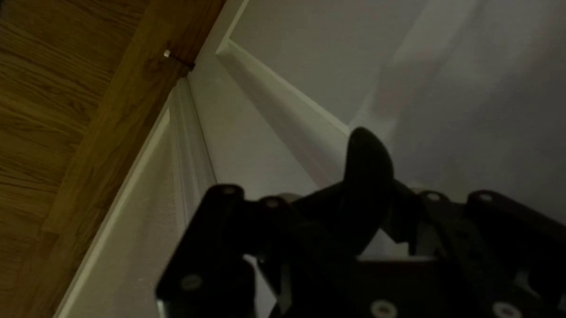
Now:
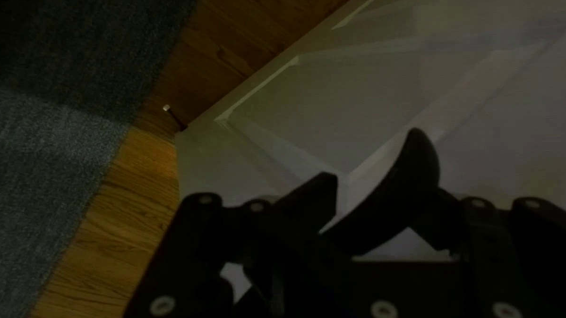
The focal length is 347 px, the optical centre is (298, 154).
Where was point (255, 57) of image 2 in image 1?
out of view
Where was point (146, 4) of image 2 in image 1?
out of view
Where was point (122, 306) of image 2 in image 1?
[41, 191]
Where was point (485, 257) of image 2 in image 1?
on the gripper
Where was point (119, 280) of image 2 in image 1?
[32, 163]
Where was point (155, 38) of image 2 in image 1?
out of view
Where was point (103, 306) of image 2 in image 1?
[19, 190]
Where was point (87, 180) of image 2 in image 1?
out of view
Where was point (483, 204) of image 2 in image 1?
on the gripper
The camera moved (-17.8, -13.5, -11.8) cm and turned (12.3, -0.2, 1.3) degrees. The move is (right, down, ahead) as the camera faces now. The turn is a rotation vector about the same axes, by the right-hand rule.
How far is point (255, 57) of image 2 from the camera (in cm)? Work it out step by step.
Same point in image 1: out of view, so can't triangulate
Estimated depth ≈ 102.5 cm
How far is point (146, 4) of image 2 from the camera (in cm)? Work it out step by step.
Same point in image 1: out of view, so can't triangulate
Estimated depth ≈ 89.4 cm
